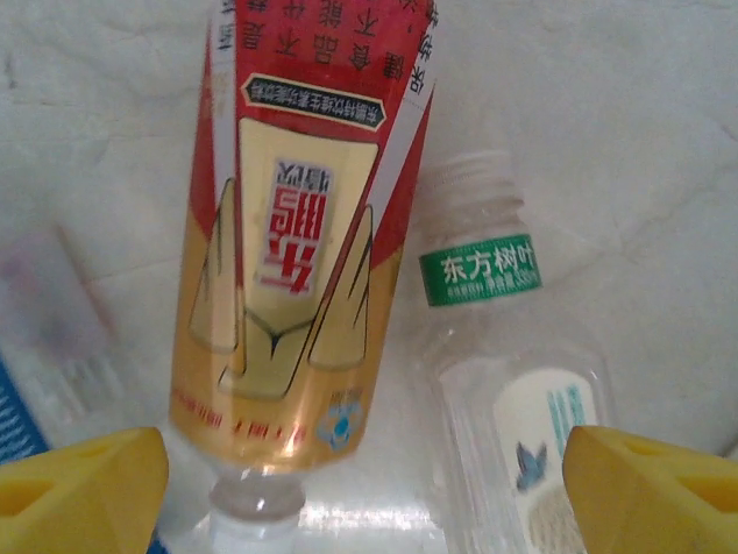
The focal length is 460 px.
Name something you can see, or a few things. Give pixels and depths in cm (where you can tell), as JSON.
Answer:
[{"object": "clear bottle", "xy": [519, 383]}, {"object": "red-and-gold bottle", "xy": [298, 255], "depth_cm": 11.8}]

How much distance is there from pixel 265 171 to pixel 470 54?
0.115m

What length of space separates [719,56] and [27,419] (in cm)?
28.6

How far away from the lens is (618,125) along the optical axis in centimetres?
19.1

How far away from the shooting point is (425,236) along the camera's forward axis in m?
0.166

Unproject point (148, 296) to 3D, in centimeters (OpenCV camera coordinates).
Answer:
(-8.8, 0.8, 17.9)

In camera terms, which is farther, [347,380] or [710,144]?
[710,144]

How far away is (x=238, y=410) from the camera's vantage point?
0.122 m

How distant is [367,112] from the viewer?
0.381 feet

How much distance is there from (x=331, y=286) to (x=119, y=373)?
114 mm

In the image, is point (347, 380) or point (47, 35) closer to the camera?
point (347, 380)

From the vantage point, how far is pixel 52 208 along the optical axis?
173 mm

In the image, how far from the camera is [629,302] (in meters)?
0.198

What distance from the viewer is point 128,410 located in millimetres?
182

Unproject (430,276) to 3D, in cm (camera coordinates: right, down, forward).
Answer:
(2.1, 0.0, 15.9)

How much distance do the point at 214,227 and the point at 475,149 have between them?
114mm

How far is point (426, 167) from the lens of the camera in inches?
7.28

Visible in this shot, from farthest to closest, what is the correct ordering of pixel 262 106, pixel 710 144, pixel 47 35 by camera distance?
pixel 710 144 → pixel 47 35 → pixel 262 106
